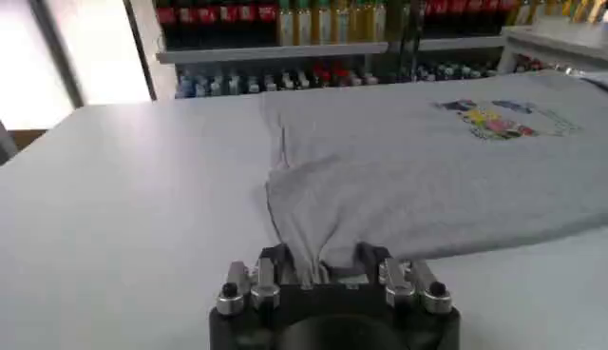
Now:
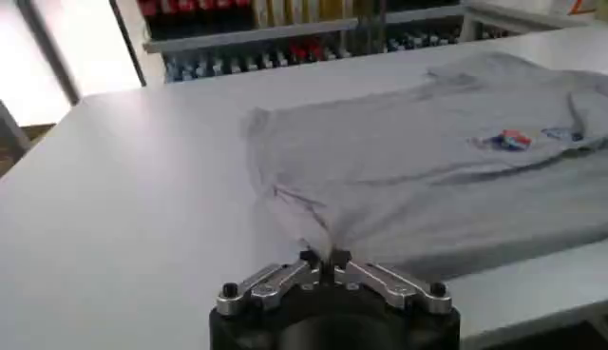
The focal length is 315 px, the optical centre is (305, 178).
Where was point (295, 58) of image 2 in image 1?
[318, 80]
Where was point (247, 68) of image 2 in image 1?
[266, 87]
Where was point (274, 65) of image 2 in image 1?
[295, 85]
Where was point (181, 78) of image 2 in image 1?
[194, 93]
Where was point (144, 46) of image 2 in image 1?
[158, 55]
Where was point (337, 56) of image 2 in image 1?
[363, 81]
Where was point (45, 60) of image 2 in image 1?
[52, 62]
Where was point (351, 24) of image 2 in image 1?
[380, 48]
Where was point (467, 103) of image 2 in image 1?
[584, 156]
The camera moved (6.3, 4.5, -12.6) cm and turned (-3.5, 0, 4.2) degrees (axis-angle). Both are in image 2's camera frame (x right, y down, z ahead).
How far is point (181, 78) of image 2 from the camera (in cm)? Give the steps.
In image 1: (194, 93)
Lens distortion: small
Without the rotation = (194, 93) rotated by (3.5, 0, -4.2) degrees = (185, 81)
Disparity in x = 185 − 181 = 4 px, too small to triangulate
Depth by eye ≈ 139.5 cm
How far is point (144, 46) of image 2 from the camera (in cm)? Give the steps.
In image 1: (158, 55)
Lens distortion: small
Without the rotation = (158, 55) rotated by (3.5, 0, -4.2) degrees = (145, 44)
Disparity in y = 44 − 46 = -2 px, too small to triangulate
Depth by eye ≈ 125.3 cm
